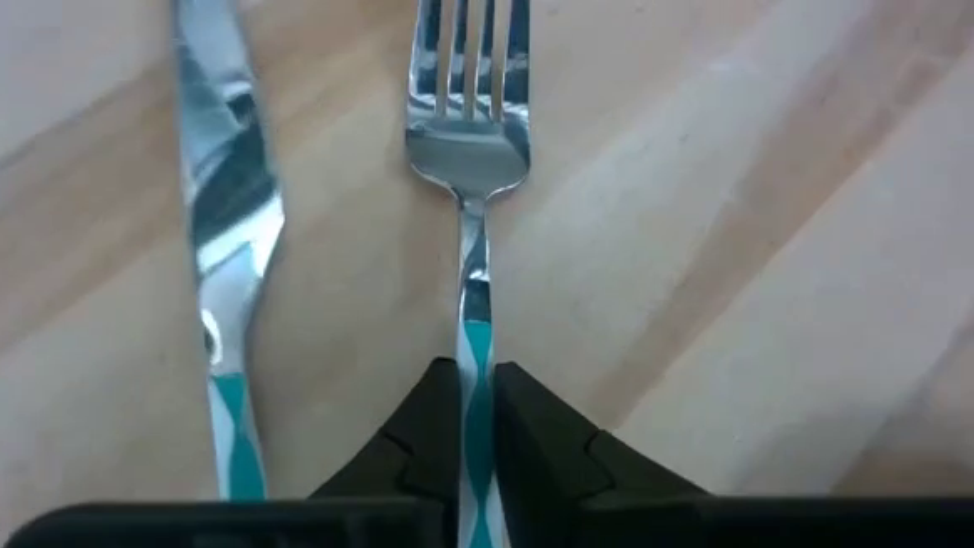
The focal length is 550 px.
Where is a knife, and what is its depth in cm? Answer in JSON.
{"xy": [230, 183], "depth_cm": 10.7}
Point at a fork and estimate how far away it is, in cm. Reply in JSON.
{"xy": [468, 119], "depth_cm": 11.9}
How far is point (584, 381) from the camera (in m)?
0.108
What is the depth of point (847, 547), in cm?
3.6
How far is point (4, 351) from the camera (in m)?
0.098
